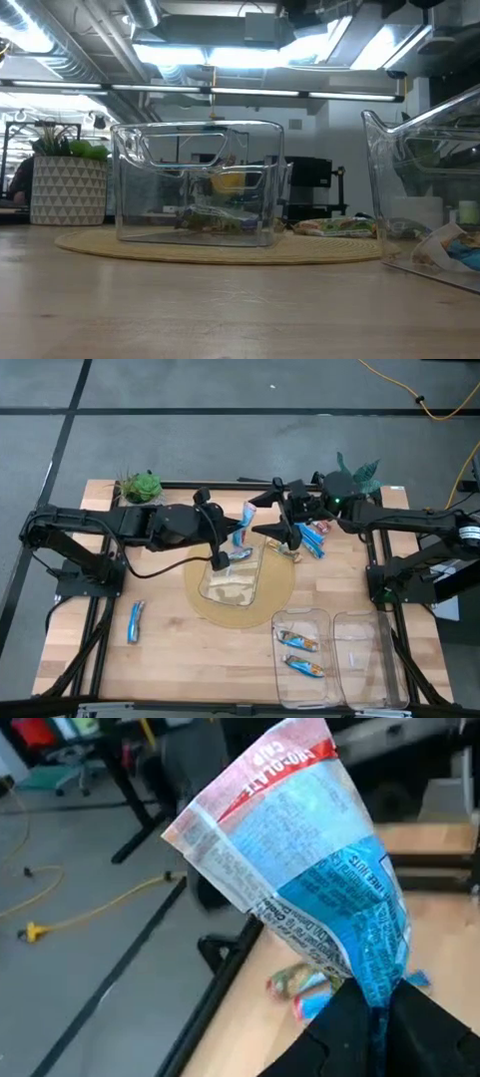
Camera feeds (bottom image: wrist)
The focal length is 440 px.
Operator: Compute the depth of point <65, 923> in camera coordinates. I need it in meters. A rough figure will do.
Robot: 2.76
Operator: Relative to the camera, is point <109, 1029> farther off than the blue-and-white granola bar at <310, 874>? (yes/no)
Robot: yes
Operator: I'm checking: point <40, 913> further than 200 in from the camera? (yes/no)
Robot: no
